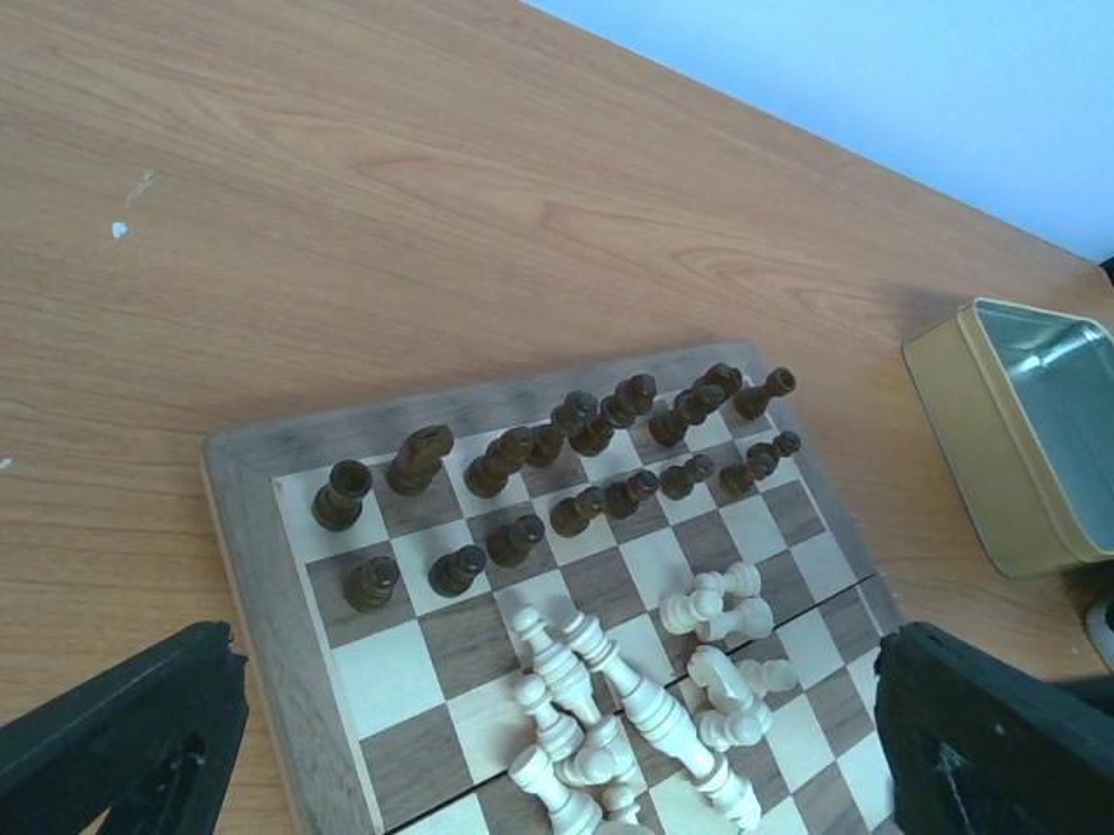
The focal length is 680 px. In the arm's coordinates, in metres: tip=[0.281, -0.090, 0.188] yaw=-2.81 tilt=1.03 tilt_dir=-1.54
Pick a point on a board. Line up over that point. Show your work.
Board: pixel (401, 729)
Going straight down, the gripper lands at: (348, 745)
Gap right in the picture ≈ 0.017 m
Gap up in the picture ≈ 0.006 m
Picture right, in the arm's axes = (cos(yaw), sin(yaw)) = (cos(-2.81), sin(-2.81)) = (-0.946, -0.326)
Picture up, in the arm's axes = (-sin(yaw), cos(yaw)) = (0.326, -0.946)
Move = gap right * picture right + gap up * picture up = 0.017 * (-0.946, -0.326) + 0.006 * (0.326, -0.946) = (-0.014, -0.011) m
Goal = tip + move = (0.281, -0.090) + (-0.014, -0.011) = (0.267, -0.101) m
Distance to move = sqrt((-0.014)^2 + (-0.011)^2) = 0.018 m
Lined up already (within 0.02 m)? 0.018 < 0.02, so yes
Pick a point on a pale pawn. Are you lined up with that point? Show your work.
Pale pawn: pixel (683, 609)
Going straight down, the gripper lands at: (348, 745)
Gap right in the picture ≈ 0.123 m
Gap up in the picture ≈ 0.054 m
Picture right, in the arm's axes = (cos(yaw), sin(yaw)) = (cos(-2.81), sin(-2.81)) = (-0.946, -0.326)
Picture up, in the arm's axes = (-sin(yaw), cos(yaw)) = (0.326, -0.946)
Move = gap right * picture right + gap up * picture up = 0.123 * (-0.946, -0.326) + 0.054 * (0.326, -0.946) = (-0.099, -0.091) m
Goal = tip + move = (0.281, -0.090) + (-0.099, -0.091) = (0.182, -0.181) m
Distance to move = sqrt((-0.099)^2 + (-0.091)^2) = 0.134 m
Lined up (within 0.02 m)? 0.134 >= 0.02, so no
